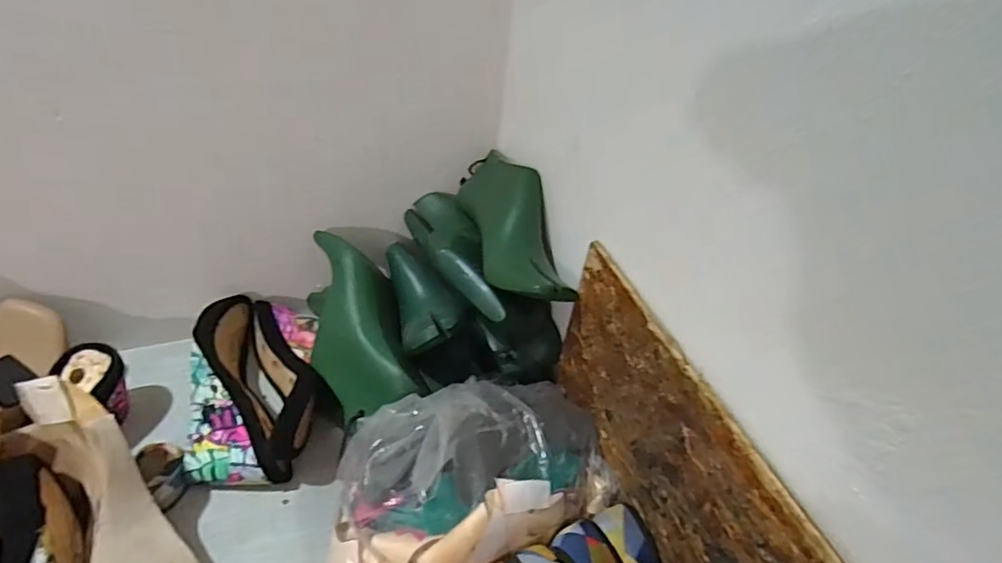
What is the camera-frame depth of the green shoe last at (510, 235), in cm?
58.6
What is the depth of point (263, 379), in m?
0.584
